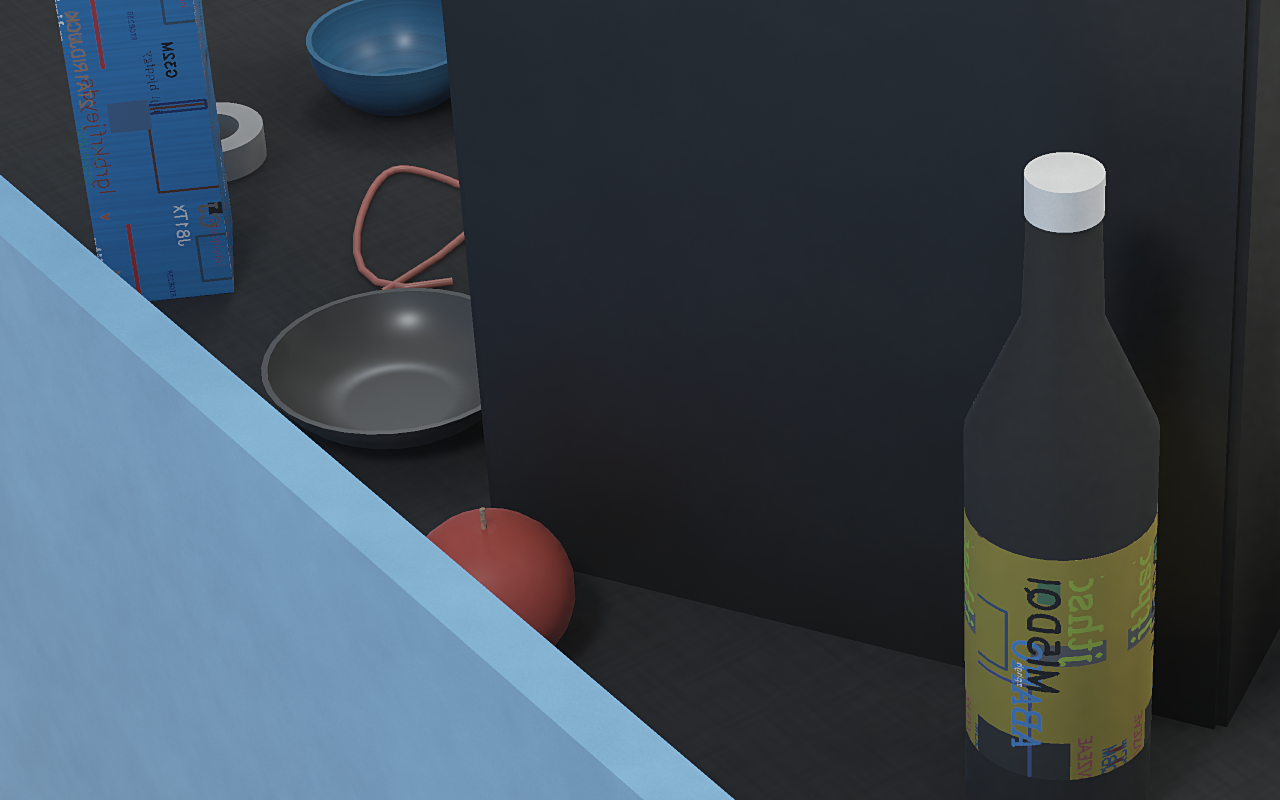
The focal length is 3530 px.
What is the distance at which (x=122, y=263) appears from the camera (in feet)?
5.99

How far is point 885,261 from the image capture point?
57.08 inches

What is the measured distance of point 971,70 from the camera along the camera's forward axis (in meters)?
1.38

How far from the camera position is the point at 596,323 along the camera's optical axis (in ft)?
5.05

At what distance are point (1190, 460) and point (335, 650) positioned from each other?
0.43 meters

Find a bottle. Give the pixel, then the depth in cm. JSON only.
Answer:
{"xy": [1060, 525], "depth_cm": 135.1}

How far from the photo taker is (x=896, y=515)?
1.52 metres

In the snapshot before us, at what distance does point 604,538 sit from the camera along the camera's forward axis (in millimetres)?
1605

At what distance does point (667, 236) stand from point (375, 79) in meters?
0.49

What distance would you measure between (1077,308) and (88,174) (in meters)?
0.65

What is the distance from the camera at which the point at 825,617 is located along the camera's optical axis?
1570mm

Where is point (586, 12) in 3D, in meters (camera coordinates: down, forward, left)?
(-0.159, 1.450, 0.022)

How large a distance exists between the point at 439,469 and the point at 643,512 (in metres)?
0.15

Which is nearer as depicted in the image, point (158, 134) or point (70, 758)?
point (70, 758)

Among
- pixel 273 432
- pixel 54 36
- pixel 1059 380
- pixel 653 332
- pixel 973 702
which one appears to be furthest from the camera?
pixel 54 36

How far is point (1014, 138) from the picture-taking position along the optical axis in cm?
138.9

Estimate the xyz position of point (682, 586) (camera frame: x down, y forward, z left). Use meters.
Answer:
(0.085, 1.599, -0.019)

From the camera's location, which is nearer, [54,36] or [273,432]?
[273,432]
